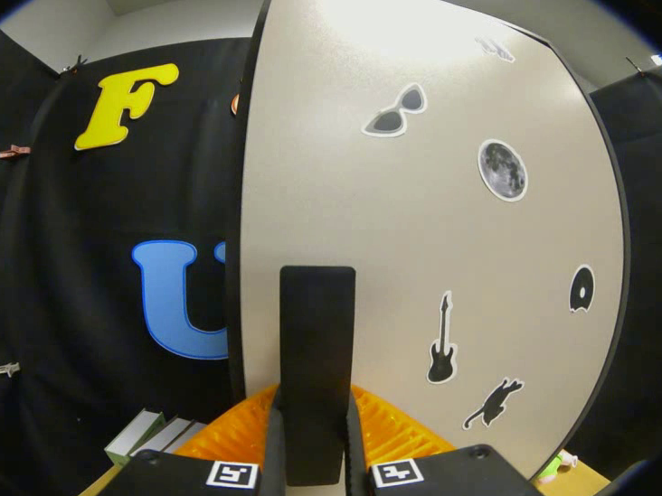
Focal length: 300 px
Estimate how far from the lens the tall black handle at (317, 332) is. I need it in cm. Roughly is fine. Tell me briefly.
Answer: Looks like 11 cm.
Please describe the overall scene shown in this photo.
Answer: A large off-white panel with a vertical black handle fills much of the view, and it is decorated with stickers that include sunglasses, a moon, an electric guitar and a cat. Behind it hangs black fabric bearing a yellow letter F and a blue letter that resembles a U. Orange gripper fingers are visible at the bottom, near the handle.
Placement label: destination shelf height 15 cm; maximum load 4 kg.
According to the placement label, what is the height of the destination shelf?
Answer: 15 cm
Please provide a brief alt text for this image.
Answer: A robot gripper with orange fingers is positioned at the black handle of an off-white panel decorated with stickers.
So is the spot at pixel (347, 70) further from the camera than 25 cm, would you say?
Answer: no
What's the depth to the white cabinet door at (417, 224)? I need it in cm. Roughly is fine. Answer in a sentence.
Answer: I'd estimate 16 cm.
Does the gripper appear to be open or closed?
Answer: Open, around the handle
